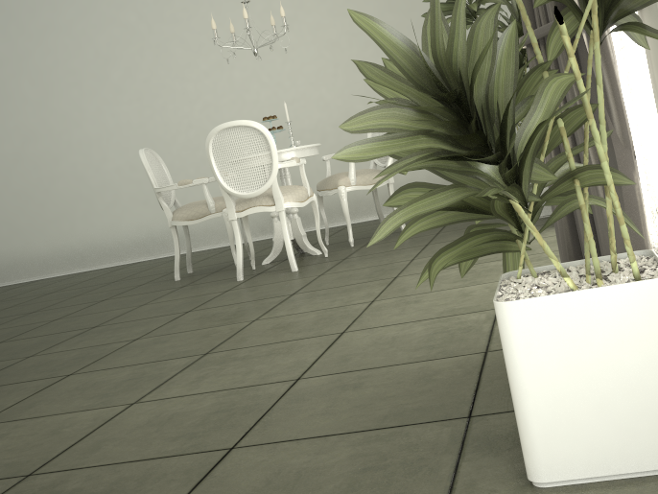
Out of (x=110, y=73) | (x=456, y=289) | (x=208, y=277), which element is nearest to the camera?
(x=456, y=289)

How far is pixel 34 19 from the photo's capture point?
9.47 metres

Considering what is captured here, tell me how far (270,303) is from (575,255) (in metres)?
2.23

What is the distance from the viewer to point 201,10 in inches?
353

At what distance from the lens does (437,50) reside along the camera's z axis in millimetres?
1481

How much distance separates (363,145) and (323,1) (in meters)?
7.50

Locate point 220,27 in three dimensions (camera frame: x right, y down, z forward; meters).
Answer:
(-1.17, -2.34, 8.94)

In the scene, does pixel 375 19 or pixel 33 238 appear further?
pixel 33 238

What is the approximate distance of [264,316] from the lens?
420cm

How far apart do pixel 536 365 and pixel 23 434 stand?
75.8 inches

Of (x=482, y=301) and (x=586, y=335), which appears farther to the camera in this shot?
(x=482, y=301)

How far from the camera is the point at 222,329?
13.4 ft

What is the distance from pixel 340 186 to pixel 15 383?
322cm

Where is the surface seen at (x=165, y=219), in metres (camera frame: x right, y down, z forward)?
(-1.77, -0.31, 9.41)

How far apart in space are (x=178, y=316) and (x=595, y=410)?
11.4 feet

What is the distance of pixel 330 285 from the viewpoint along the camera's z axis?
4.77 metres

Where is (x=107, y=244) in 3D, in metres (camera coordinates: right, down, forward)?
(-2.43, -0.05, 9.62)

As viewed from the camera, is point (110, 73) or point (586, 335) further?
point (110, 73)

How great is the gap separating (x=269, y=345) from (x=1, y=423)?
0.98 meters

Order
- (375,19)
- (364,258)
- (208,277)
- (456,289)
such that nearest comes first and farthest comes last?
(375,19) < (456,289) < (364,258) < (208,277)

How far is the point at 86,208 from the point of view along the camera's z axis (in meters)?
9.62

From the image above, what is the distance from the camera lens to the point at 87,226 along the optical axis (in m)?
9.65

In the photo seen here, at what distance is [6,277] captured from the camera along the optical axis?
9.99 metres
